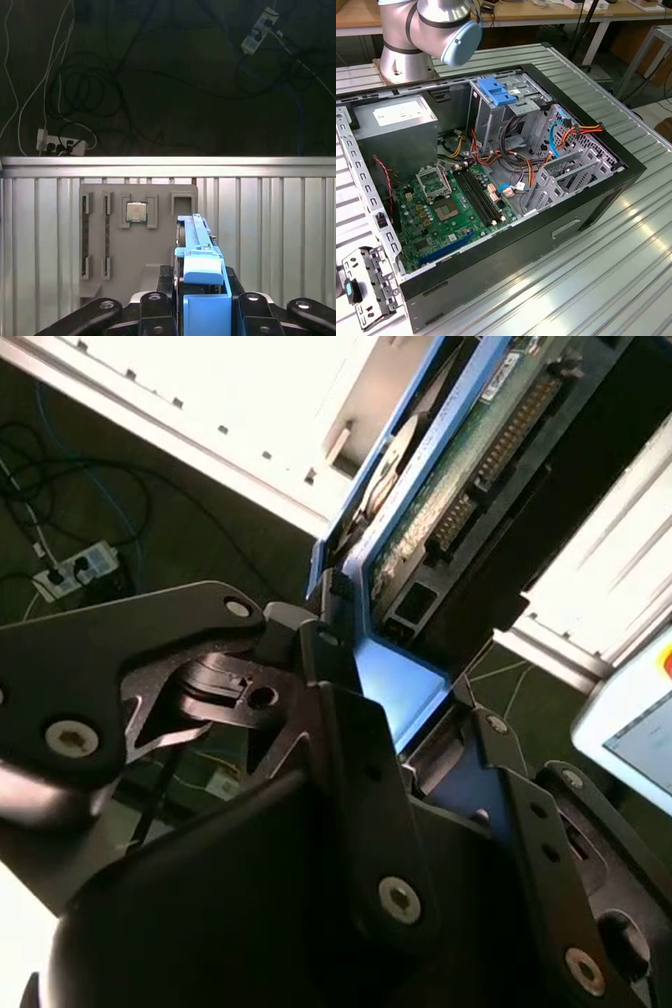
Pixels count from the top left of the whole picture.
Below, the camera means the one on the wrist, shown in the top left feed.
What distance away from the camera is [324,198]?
0.493 m

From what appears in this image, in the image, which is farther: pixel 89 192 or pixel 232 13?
pixel 232 13

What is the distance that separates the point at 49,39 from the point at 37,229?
3.865 feet

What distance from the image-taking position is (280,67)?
1333 mm

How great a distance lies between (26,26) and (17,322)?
1358mm

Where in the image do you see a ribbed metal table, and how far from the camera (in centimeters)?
[308, 232], 49.3 centimeters

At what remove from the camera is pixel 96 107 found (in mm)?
1352

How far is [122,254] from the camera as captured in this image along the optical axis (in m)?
0.487

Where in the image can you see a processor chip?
[135,211]

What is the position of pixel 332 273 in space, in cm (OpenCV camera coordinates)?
(30.5, 19.6, 49.1)

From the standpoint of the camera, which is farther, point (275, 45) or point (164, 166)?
point (275, 45)

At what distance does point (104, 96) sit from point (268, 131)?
81.6cm

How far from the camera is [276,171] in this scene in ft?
1.620

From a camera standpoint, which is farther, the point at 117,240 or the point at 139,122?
the point at 139,122

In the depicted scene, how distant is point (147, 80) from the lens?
4.414 ft

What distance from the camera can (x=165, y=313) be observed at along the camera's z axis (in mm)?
98

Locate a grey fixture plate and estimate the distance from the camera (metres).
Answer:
[109,232], 0.488 metres

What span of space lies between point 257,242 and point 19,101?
1.316 meters

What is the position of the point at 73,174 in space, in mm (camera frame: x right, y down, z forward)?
(-167, 12, 500)

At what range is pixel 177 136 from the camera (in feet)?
4.408
